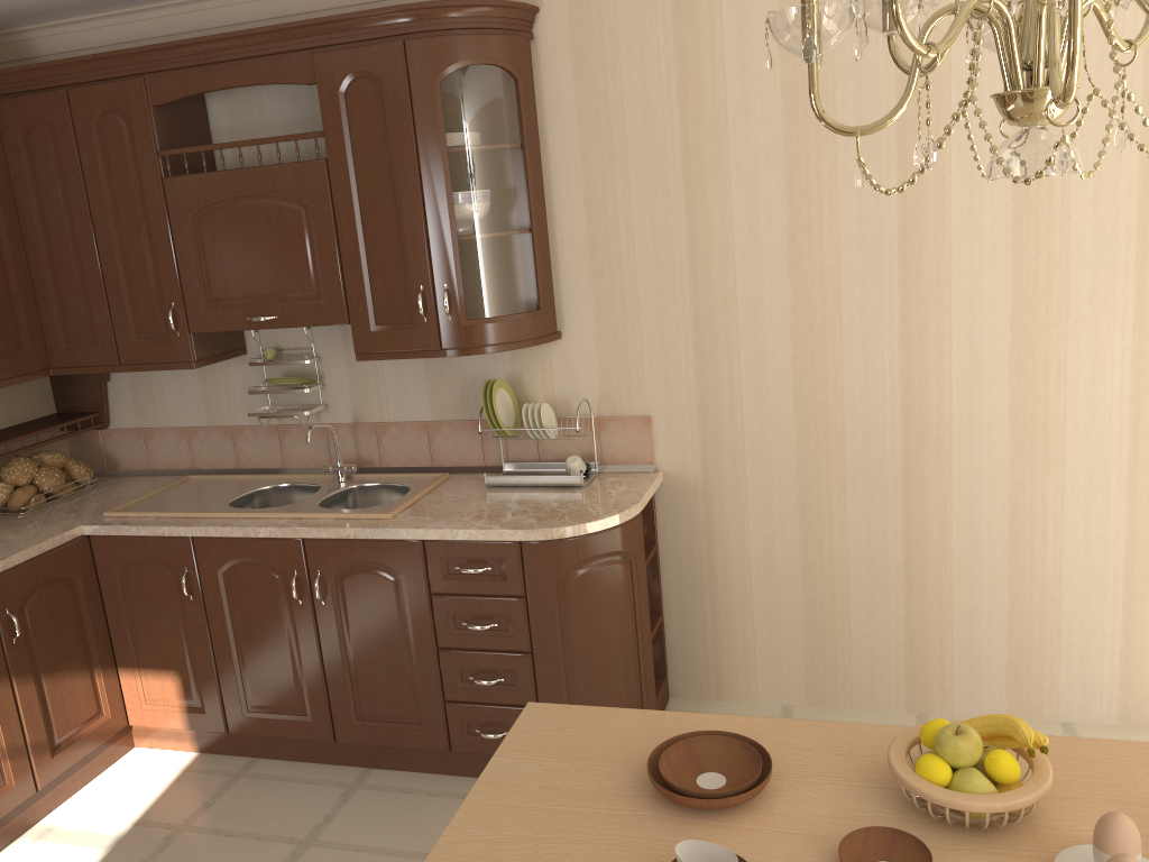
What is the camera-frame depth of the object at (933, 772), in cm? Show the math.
Opposite edges: (917, 758), (951, 780)
Physical span across the view ≈ 6.0 cm
Apparent span = √((951 - 917)² + (780 - 758)²) = 40 px
Focal length ≈ 1000 px
Depth = focal length · physical span / apparent span = 1000 · 6.0 / 40 = 150.0 cm
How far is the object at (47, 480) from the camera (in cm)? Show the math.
Opposite edges: (32, 482), (67, 482)
Physical span across the view ≈ 12.7 cm
Apparent span = 67 - 32 = 35 px
Depth = focal length · physical span / apparent span = 1000 · 12.7 / 35 = 362.9 cm
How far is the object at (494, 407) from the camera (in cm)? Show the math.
Opposite edges: (497, 380), (499, 428)
Physical span across the view ≈ 16.0 cm
Apparent span = √((499 - 497)² + (428 - 380)²) = 48 px
Depth = focal length · physical span / apparent span = 1000 · 16.0 / 48 = 333.3 cm
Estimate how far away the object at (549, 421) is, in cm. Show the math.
Opposite edges: (543, 402), (554, 439)
Physical span across the view ≈ 12.5 cm
Apparent span = √((554 - 543)² + (439 - 402)²) = 39 px
Depth = focal length · physical span / apparent span = 1000 · 12.5 / 39 = 320.5 cm
